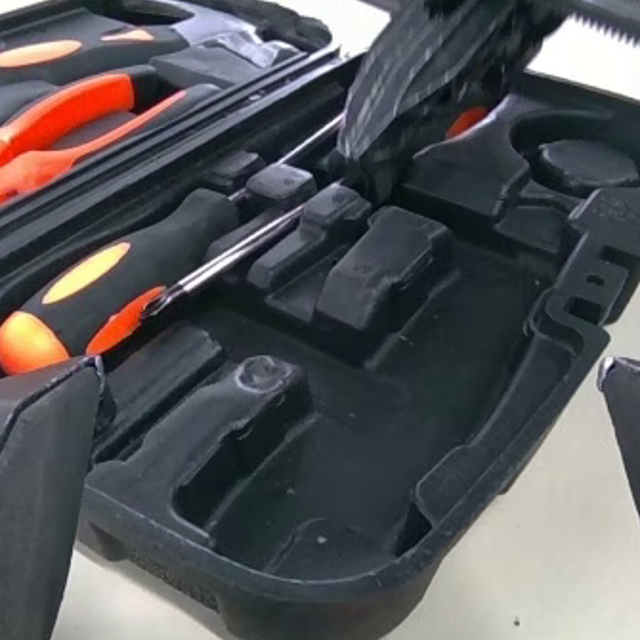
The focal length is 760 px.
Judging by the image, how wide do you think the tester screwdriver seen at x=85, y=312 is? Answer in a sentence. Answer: For the tester screwdriver seen at x=85, y=312, the width is 19 millimeters.
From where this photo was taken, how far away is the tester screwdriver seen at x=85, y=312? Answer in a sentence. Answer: The tester screwdriver seen at x=85, y=312 is at a depth of 189 millimeters.
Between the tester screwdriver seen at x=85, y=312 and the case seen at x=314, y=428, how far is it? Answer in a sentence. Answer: The real-world distance between the case seen at x=314, y=428 and the tester screwdriver seen at x=85, y=312 is approximately 64 millimeters.
